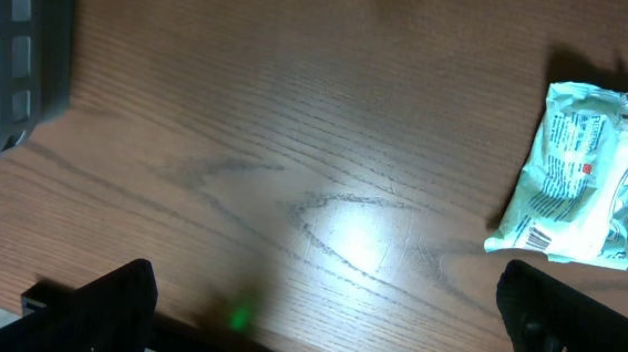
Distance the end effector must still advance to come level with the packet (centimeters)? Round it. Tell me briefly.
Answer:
11 centimetres forward.
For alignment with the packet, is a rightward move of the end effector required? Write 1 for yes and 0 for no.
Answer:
1
